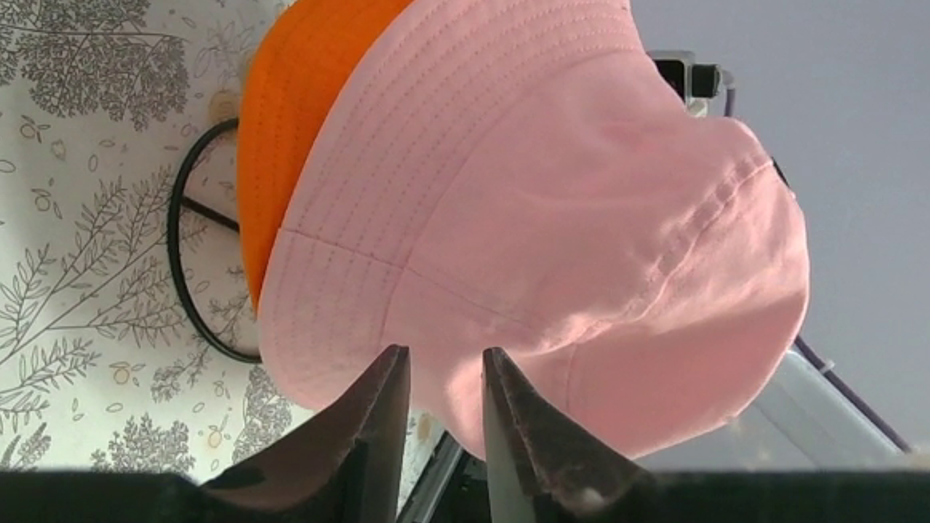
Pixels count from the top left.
If the orange hat at (320, 37) and the pink hat at (512, 189) were packed in a box in reverse order from how the photo shows them, which side would the pink hat at (512, 189) be on, right or left?
left
With y pointing up, when moving the mouse from the orange hat at (320, 37) to the pink hat at (512, 189), is the vertical offset negative or positive?
negative
If the pink hat at (512, 189) were nudged slightly to the left in the image, would the gap between it and the orange hat at (320, 37) in the photo shrink?
yes
